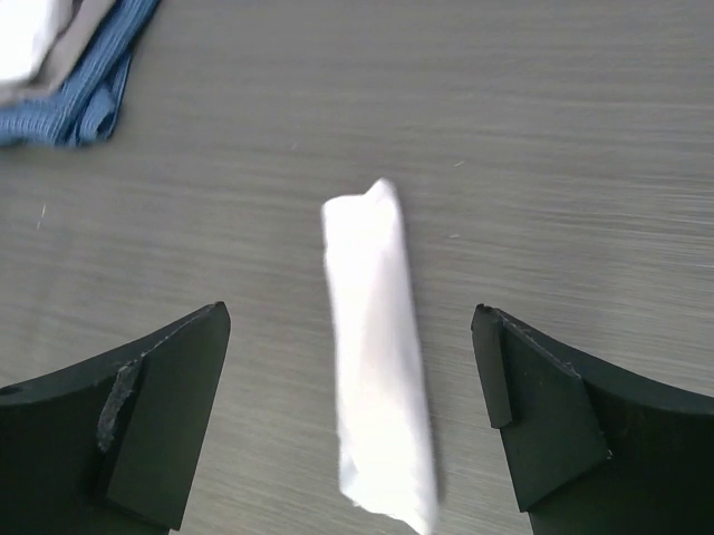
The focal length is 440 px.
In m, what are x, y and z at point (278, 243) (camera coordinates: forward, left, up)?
(0.386, 0.071, 0.021)

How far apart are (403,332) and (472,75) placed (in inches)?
9.08

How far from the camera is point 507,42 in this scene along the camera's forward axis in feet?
1.237

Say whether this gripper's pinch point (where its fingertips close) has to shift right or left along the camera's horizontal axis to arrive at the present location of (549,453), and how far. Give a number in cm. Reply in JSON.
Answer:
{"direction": "right", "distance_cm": 4.5}

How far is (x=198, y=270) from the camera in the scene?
0.400 m

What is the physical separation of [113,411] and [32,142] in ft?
1.817

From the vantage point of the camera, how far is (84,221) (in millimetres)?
448

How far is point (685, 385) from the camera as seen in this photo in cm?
28.5

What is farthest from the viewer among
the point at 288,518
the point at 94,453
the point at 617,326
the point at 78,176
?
the point at 78,176

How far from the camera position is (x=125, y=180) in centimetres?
44.7

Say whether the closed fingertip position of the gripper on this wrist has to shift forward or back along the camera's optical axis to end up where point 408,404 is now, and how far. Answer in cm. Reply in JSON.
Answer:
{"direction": "forward", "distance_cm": 17.2}

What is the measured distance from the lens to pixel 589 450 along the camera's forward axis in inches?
3.10

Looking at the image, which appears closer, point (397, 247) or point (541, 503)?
point (541, 503)

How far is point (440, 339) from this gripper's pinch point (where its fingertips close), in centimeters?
19.6

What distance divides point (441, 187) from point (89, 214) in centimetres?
35.8

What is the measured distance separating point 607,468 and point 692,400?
18 millimetres

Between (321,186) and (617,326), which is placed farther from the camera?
(321,186)

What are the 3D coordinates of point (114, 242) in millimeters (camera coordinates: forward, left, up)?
(432, 243, 25)

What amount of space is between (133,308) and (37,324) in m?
0.113

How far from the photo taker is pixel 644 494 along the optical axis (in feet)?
0.216

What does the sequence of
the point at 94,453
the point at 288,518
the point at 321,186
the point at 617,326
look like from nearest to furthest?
the point at 94,453, the point at 617,326, the point at 288,518, the point at 321,186

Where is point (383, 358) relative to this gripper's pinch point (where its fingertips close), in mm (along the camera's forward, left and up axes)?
(185, -22, -52)

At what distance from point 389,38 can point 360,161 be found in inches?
5.00

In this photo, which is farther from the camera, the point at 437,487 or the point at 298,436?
the point at 298,436

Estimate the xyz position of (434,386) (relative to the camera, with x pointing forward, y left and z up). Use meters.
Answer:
(0.324, -0.056, -0.089)

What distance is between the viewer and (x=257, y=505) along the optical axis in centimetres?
33.5

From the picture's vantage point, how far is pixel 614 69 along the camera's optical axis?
13.69 inches
